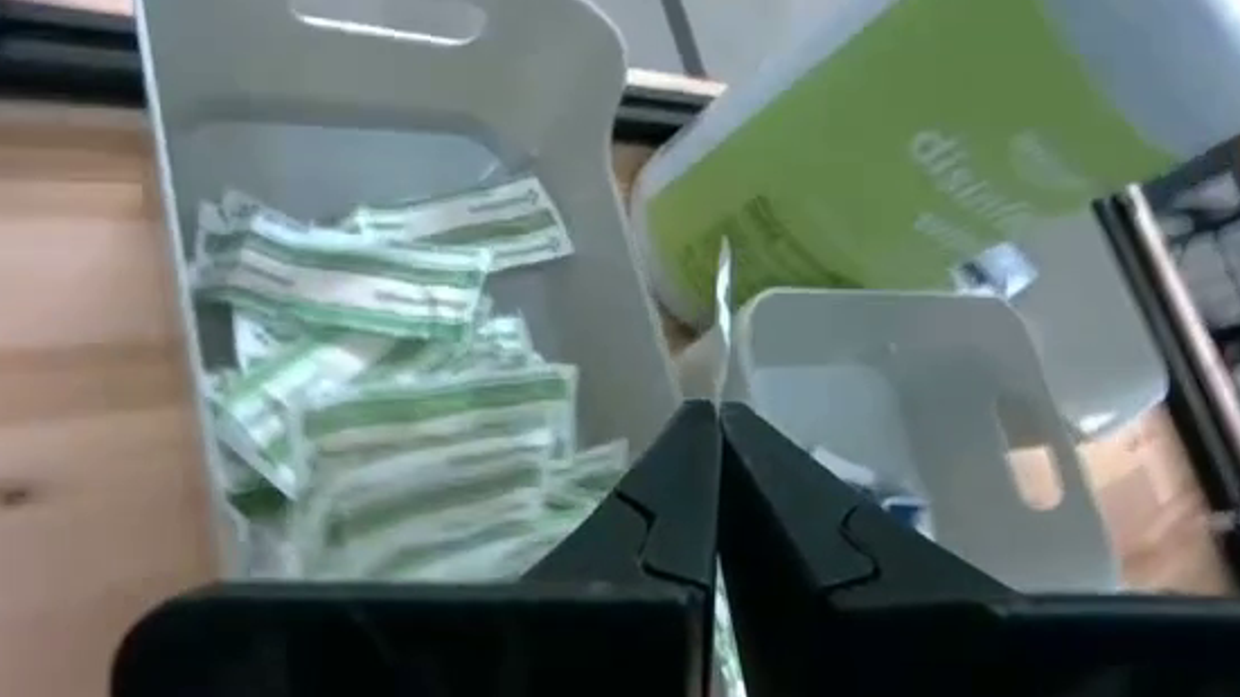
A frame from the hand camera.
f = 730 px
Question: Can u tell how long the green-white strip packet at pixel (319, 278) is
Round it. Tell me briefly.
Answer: 3 inches end to end.

